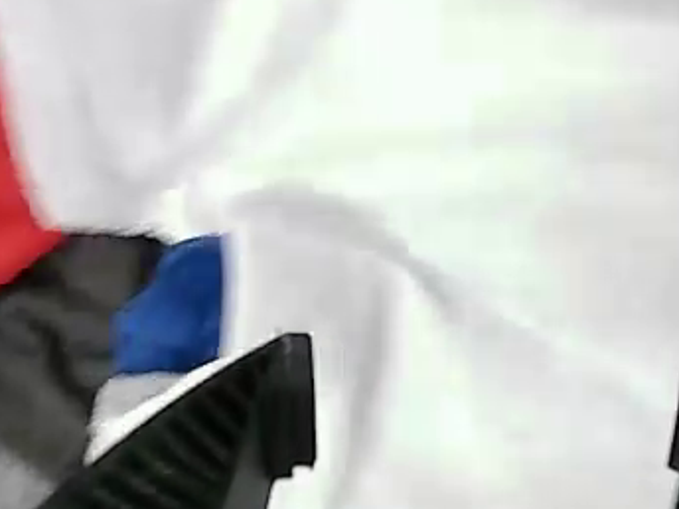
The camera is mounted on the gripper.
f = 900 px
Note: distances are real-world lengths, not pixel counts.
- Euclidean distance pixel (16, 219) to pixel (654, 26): 203 mm
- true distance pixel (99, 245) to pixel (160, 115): 45 mm
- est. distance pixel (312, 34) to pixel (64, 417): 141 mm
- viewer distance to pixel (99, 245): 280 mm
